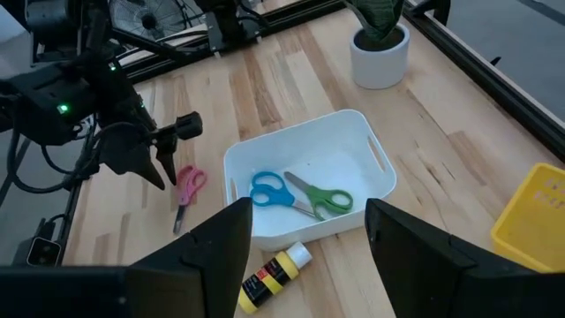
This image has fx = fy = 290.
**How far left or right, up or down, and forward or back must the fingertips move to reach the yellow bottle?
A) right by 3.0 cm, then down by 19.2 cm, then forward by 16.4 cm
B) left by 3.0 cm, then down by 19.2 cm, then forward by 16.4 cm
C) left by 3.0 cm, then up by 19.2 cm, then forward by 16.4 cm
D) right by 3.0 cm, then up by 19.2 cm, then forward by 16.4 cm**
B

**What's the straight-line gap from fingertip to the blue scissors?
A) 119.6 cm
B) 31.0 cm
C) 60.9 cm**
B

**How big is the sideways gap from the hand to the white tray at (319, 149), and which way?
A) right by 4.4 cm
B) left by 4.4 cm**
A

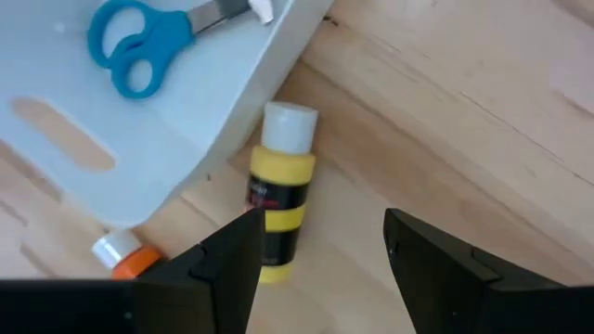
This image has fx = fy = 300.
**How far left or right, up or down, and forward or back must the fingertips move to reach the white cap at (290, 119)?
A) left by 1.4 cm, then down by 2.8 cm, then forward by 4.5 cm
B) left by 1.4 cm, then up by 2.8 cm, then forward by 4.5 cm**
B

**What's the straight-line gap from fingertip to the yellow bottle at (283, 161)?
A) 4.7 cm
B) 8.3 cm**
A

**How big is the sideways gap from the hand to the scissors, and which way?
A) right by 9.3 cm
B) left by 9.3 cm**
B

